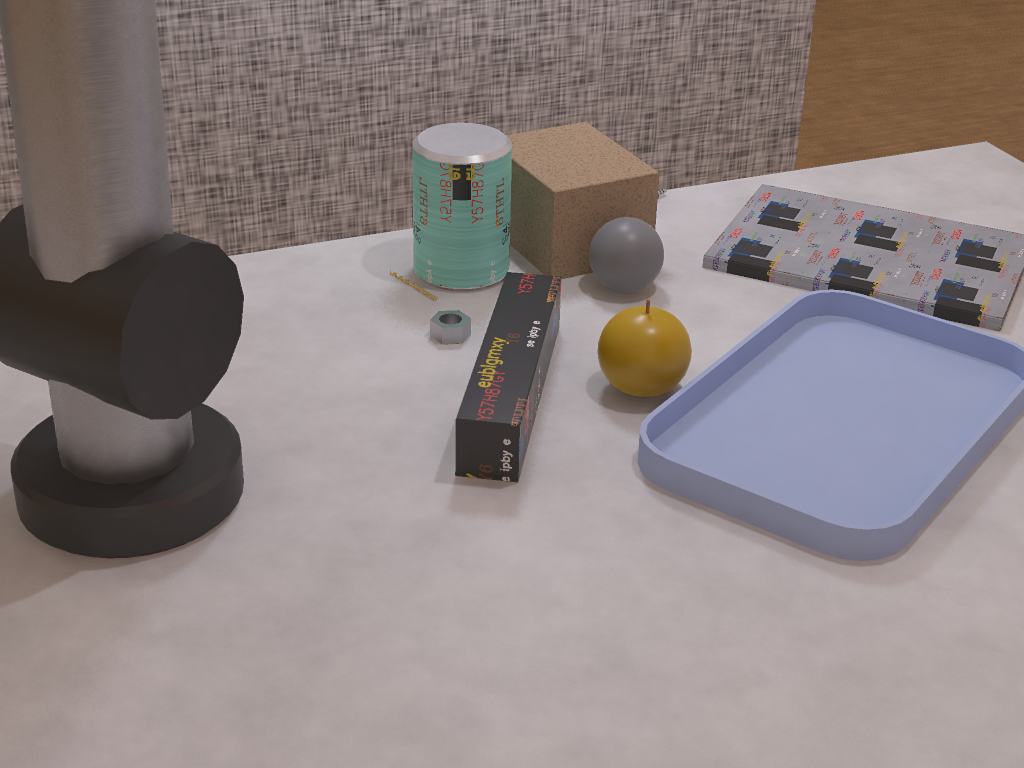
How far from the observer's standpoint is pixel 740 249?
123.9 cm

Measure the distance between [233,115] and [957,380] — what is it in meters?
0.775

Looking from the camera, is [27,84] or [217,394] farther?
[217,394]

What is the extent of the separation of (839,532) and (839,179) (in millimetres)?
567

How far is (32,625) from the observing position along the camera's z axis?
0.843m

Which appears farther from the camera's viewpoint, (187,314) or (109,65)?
(187,314)

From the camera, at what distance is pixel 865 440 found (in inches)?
39.98

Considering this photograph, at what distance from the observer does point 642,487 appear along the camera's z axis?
969 millimetres

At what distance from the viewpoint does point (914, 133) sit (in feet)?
12.395

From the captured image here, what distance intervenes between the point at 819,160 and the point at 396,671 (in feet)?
9.778

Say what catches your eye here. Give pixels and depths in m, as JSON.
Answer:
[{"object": "book", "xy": [873, 254], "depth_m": 1.236}, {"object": "nut", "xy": [450, 327], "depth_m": 1.112}]

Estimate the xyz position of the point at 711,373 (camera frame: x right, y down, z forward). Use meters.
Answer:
(0.134, -0.007, 1.052)

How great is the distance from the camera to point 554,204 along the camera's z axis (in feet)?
3.852

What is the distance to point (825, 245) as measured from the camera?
1248 mm

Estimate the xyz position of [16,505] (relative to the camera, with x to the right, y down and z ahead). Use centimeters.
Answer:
(-29.2, 7.2, 92.4)

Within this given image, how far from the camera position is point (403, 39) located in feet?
5.114

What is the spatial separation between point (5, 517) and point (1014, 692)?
578 mm
